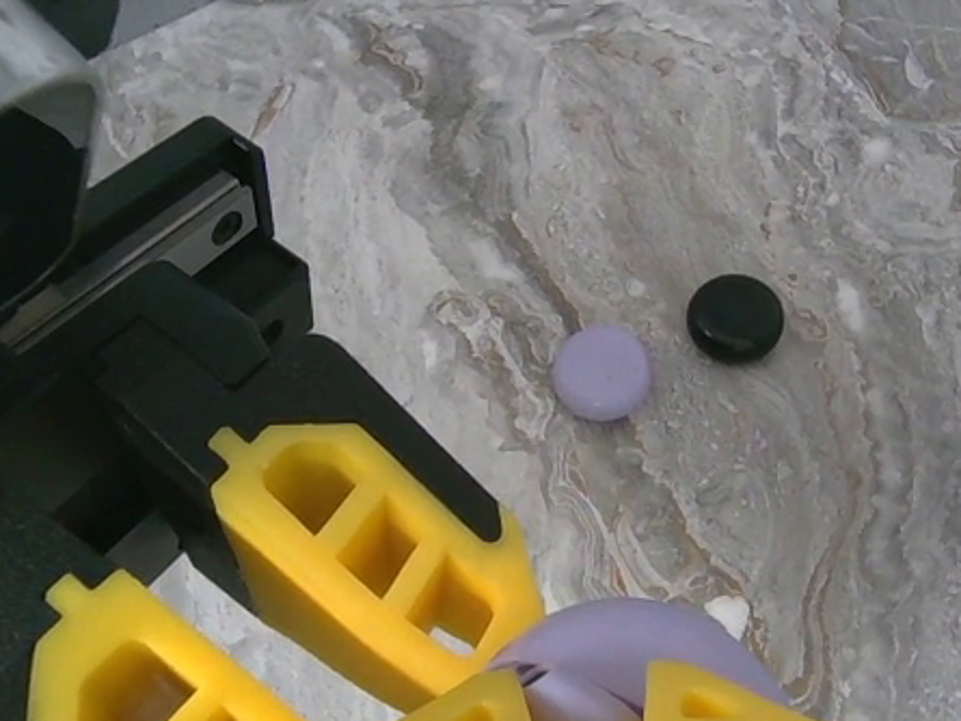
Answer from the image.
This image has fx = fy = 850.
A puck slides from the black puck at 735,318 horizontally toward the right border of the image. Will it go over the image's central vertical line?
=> no
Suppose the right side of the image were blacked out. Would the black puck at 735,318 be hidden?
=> yes
